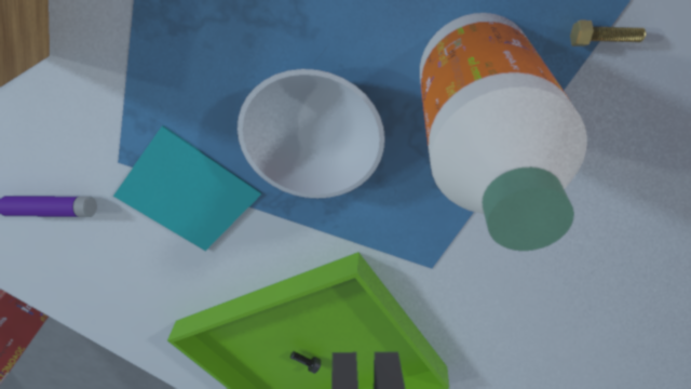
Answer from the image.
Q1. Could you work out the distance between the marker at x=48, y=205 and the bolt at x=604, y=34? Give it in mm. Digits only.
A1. 393

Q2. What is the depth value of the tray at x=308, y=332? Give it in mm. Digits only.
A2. 446

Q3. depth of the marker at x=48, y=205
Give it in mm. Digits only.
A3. 357

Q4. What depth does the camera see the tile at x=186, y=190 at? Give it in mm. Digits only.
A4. 352

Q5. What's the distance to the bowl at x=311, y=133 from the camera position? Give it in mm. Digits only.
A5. 312

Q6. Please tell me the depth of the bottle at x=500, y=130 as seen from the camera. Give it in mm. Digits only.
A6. 180

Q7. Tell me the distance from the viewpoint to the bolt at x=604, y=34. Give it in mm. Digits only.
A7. 255

